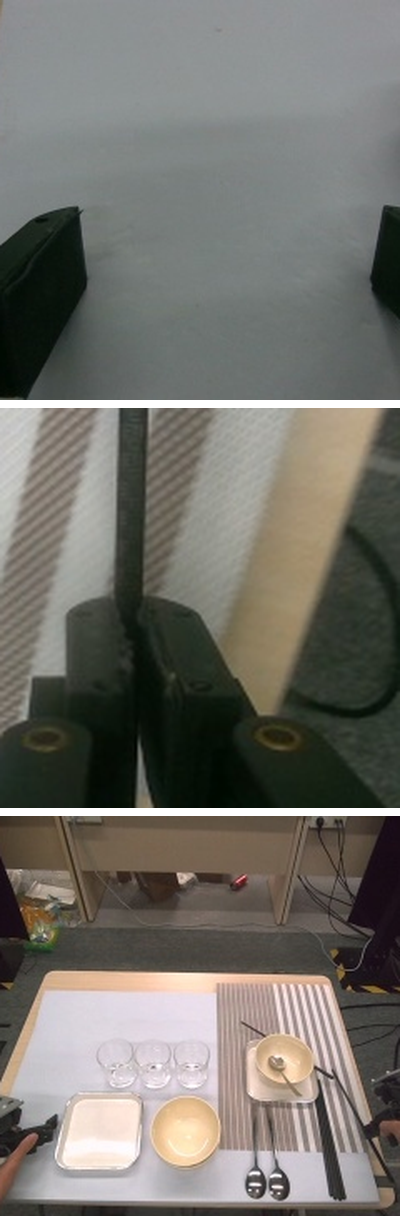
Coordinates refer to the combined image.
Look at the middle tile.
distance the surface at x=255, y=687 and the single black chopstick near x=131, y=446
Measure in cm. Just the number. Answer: 6.9
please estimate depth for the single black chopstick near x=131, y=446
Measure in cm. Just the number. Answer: 10.8
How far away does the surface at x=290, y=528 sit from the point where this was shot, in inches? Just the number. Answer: 5.6
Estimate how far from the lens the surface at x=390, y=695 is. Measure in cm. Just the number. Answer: 82.1
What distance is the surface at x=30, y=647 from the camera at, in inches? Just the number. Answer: 4.9
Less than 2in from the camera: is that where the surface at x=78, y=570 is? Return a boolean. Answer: false
